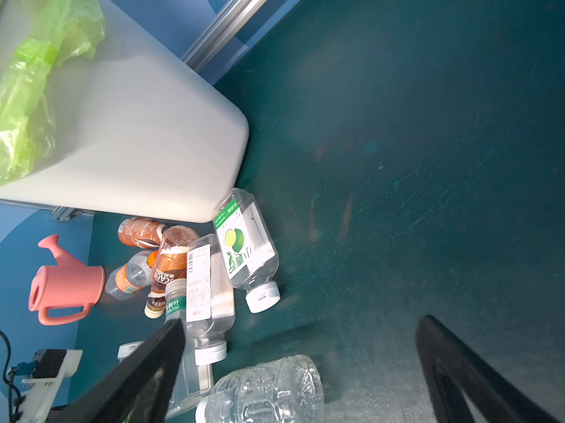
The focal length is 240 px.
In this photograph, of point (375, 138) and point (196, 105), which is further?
point (196, 105)

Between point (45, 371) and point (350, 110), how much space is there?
0.54 m

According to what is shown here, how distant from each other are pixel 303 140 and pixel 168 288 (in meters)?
0.30

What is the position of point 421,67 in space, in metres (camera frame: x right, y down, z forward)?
(0.159, -0.154, 0.253)

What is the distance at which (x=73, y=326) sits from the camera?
0.71 metres

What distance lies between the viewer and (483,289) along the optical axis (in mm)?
193

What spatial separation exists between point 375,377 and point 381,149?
0.717ft

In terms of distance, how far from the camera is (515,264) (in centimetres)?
18.3

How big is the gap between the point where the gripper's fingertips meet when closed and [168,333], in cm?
4.5

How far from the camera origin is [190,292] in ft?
1.15

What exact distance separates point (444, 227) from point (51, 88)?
0.36 m

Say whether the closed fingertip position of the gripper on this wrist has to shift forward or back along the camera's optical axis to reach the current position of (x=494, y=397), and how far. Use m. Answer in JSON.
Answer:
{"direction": "back", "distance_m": 0.038}

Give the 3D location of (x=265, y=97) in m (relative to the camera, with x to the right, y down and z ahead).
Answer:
(-0.029, -0.190, 0.411)

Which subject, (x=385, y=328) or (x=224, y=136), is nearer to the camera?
(x=385, y=328)

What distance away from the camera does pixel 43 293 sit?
1.880 ft

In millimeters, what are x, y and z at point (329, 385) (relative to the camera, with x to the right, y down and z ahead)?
(51, 170, 259)

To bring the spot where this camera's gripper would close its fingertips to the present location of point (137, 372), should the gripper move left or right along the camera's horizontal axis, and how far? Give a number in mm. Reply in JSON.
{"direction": "left", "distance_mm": 46}

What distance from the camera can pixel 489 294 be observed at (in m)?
0.19

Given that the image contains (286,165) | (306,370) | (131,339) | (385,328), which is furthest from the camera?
(131,339)

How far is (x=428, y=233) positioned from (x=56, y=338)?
3.006 feet

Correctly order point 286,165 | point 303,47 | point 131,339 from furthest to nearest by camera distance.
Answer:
point 131,339 > point 303,47 > point 286,165

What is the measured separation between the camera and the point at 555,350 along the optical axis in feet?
0.54

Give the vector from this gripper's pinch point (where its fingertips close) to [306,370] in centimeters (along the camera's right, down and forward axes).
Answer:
(2.2, 10.9, 15.8)

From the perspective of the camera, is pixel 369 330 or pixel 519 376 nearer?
pixel 519 376

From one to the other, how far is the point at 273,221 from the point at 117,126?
20.8 cm

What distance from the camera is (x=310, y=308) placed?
287mm

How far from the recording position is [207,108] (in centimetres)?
33.1
